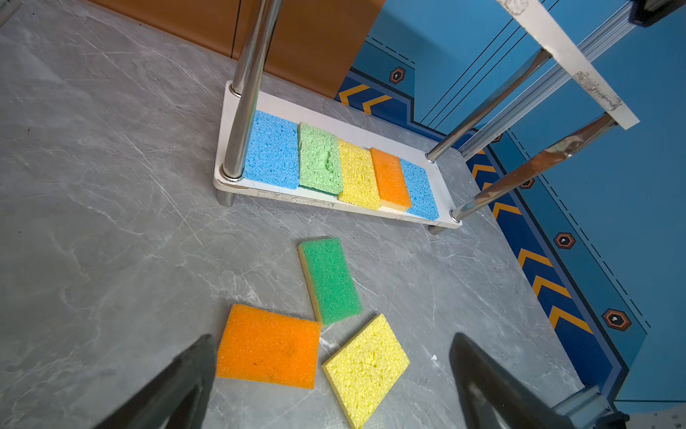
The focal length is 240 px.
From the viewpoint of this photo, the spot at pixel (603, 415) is 551 mm away.
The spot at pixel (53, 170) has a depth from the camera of 278 mm.
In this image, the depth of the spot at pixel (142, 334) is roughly 247 mm.
